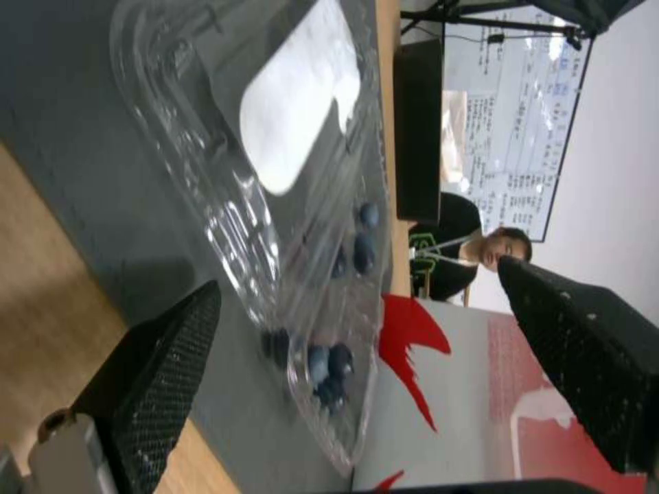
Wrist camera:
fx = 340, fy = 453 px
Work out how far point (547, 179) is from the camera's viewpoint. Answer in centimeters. 248.0 centimeters
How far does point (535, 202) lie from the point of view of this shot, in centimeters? 259.4 centimeters
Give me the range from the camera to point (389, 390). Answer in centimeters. 38.8 centimeters
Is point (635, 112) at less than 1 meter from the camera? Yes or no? No
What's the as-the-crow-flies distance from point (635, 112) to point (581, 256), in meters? 0.905 meters
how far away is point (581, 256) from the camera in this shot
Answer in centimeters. 271.3 centimeters
